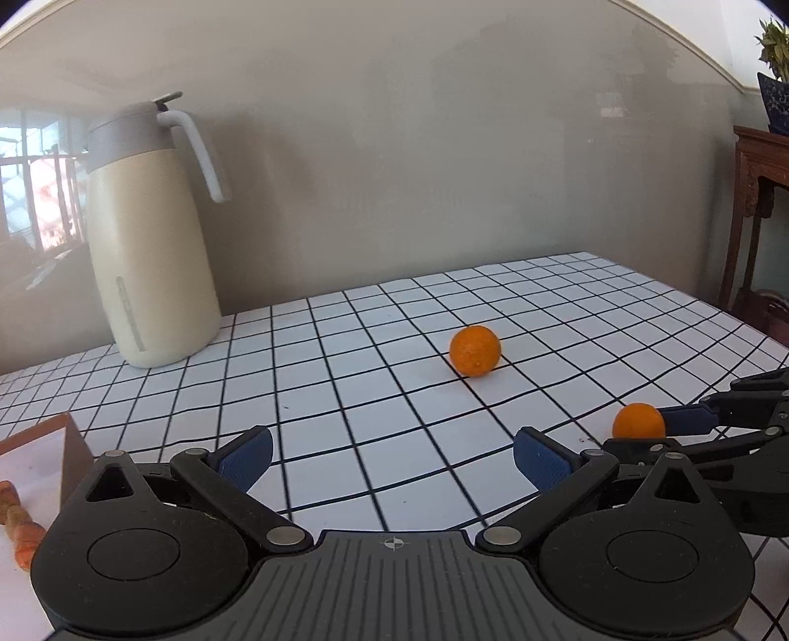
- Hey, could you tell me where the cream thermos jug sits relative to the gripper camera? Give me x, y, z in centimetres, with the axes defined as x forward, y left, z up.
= 29.4, 23.1, 6.7
